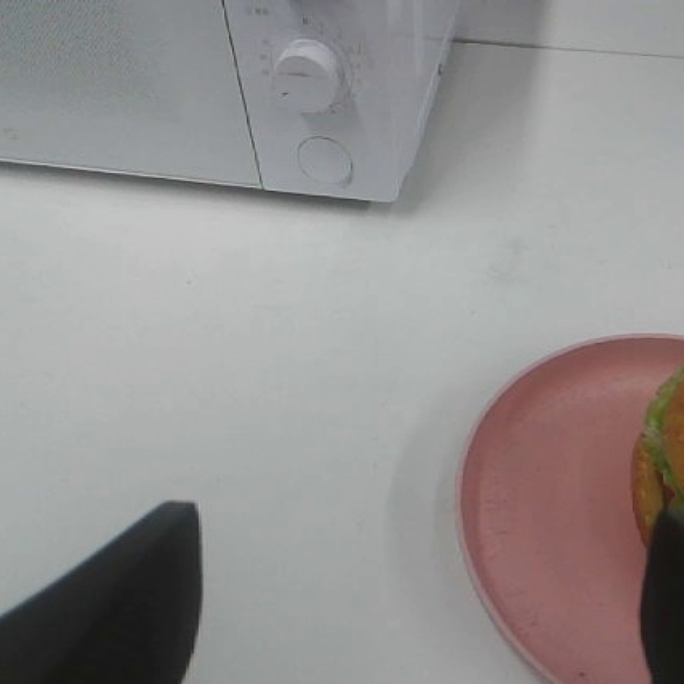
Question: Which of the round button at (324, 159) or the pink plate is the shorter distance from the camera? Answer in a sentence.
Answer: In the depth comparison of the round button at (324, 159) and the pink plate, the closer one is the pink plate.

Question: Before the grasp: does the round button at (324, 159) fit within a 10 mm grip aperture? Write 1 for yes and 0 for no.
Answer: 0

